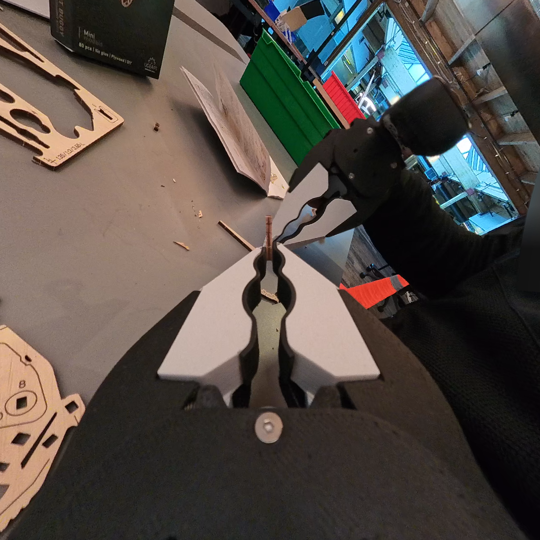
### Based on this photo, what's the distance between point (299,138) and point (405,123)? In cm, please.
38.8 centimeters

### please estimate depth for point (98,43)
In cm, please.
19.7 centimeters

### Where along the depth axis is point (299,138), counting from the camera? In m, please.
0.491 meters

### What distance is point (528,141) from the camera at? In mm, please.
4215 millimeters

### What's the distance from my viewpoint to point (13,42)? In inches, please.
6.2 inches

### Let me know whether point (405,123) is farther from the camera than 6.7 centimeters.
Yes

